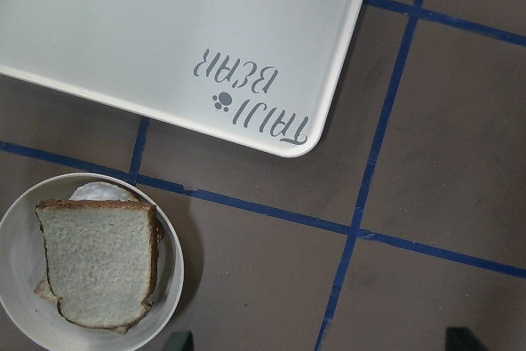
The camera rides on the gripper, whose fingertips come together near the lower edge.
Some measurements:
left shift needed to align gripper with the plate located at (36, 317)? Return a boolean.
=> True
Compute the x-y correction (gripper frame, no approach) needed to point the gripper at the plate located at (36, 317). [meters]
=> Left: 0.285 meters and down: 0.108 meters.
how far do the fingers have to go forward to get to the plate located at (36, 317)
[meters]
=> 0.279 meters.
